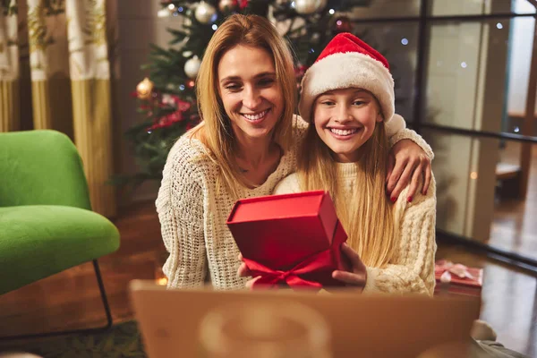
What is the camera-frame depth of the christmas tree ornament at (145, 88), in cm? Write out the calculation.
Opposite edges: (145, 77), (145, 99)
True size across the line of sight ≈ 11.6 cm
Size in the image = 99 − 77 = 22 px
Focal length ≈ 520 px
Depth = focal length × true size / size in the image = 520 × 11.6 / 22 = 274.2 cm
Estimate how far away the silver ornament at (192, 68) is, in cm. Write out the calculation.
Opposite edges: (196, 55), (188, 77)
True size across the line of sight ≈ 10.7 cm
Size in the image = √((196 − 188)² + (77 − 55)²) = 23 px
Depth = focal length × true size / size in the image = 520 × 10.7 / 23 = 241.9 cm
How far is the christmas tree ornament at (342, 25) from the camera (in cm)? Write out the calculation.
Opposite edges: (334, 25), (352, 25)
True size across the line of sight ≈ 9.2 cm
Size in the image = 352 − 334 = 18 px
Depth = focal length × true size / size in the image = 520 × 9.2 / 18 = 265.8 cm
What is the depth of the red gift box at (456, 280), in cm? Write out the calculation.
Opposite edges: (435, 275), (483, 275)
True size across the line of sight ≈ 18.7 cm
Size in the image = 483 − 435 = 48 px
Depth = focal length × true size / size in the image = 520 × 18.7 / 48 = 202.6 cm
